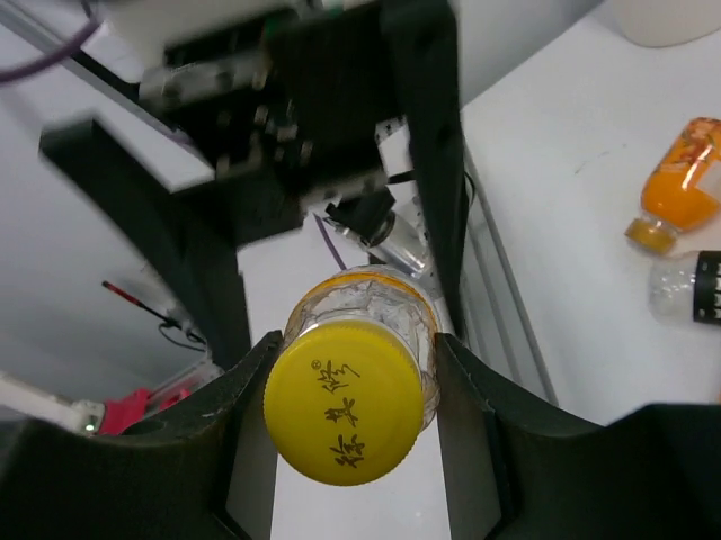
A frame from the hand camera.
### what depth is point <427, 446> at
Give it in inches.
Around 19.7 inches

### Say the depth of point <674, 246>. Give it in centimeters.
Around 41.7 centimeters

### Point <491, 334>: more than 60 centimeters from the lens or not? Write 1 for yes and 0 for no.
0

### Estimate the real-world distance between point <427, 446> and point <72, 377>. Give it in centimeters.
Around 148.5 centimeters

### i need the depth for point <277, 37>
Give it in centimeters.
Around 15.0 centimeters

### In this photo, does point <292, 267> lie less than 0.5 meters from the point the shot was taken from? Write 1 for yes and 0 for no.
0

